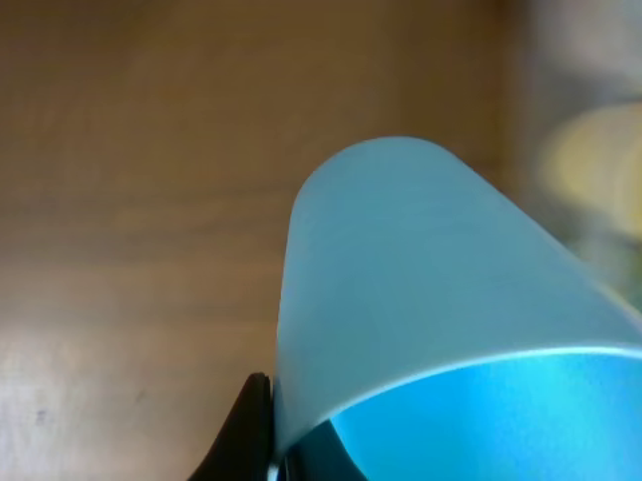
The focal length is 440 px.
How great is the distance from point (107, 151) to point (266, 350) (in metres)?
0.166

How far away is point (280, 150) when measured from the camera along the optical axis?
25.7 cm

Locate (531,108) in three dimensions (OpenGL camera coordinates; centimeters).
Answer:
(12.4, 7.8, -26.7)

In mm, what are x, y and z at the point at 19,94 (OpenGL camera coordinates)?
(-170, 83, -229)

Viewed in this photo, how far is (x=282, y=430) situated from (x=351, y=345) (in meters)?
0.018

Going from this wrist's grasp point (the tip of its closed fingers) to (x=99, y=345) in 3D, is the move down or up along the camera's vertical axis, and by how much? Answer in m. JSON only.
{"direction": "down", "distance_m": 0.038}

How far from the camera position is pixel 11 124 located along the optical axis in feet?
0.767

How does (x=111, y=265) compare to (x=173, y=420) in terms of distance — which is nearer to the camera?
(x=111, y=265)

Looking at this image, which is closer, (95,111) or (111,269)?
(95,111)

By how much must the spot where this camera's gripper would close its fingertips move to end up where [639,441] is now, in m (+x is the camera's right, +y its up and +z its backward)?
(0.078, -0.010, -0.005)

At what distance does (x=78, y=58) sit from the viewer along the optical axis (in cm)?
22.7

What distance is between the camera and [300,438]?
0.065 metres

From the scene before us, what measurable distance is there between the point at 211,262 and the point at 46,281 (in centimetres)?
10.9

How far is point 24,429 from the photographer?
30.1cm

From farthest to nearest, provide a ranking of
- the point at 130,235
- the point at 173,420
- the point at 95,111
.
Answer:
1. the point at 173,420
2. the point at 130,235
3. the point at 95,111

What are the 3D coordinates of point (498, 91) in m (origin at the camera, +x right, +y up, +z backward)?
(0.103, 0.087, -0.262)

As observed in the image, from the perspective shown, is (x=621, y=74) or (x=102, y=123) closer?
(x=102, y=123)

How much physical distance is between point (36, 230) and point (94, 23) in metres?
0.128

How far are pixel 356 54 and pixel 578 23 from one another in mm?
126

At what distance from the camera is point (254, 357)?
302 millimetres

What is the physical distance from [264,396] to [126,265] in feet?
0.729

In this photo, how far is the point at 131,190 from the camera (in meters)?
0.254

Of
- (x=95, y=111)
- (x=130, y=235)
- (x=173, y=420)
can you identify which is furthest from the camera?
(x=173, y=420)

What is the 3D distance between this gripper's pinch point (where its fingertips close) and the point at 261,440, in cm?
3.0

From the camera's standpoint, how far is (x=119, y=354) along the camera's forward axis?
0.290m

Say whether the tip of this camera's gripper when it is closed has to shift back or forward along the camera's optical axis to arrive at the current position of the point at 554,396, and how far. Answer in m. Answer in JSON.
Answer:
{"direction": "forward", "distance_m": 0.018}

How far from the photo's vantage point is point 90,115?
23.8 cm
